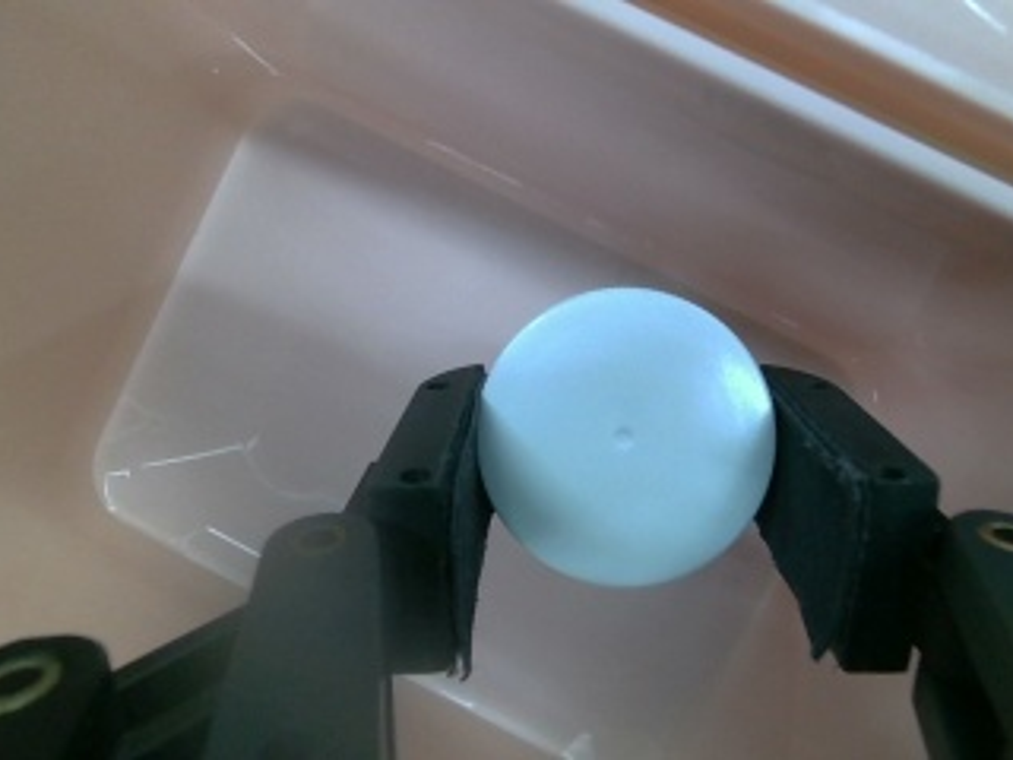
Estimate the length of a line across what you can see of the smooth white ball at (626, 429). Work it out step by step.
Real size ≈ 4.0 cm
Edge pixels: (626, 289), (626, 584)
Size in the image = 584 - 289 = 295 px
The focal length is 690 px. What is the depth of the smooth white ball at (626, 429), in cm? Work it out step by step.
Depth = focal length × real size / size in the image = 690 × 4.0 / 295 = 9.4 cm
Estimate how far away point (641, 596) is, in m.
0.21
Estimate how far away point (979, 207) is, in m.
0.08
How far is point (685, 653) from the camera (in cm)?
20.6
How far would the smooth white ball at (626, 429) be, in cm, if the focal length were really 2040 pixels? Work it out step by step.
Depth = focal length × real size / size in the image = 2040 × 4.0 / 295 = 27.7 cm
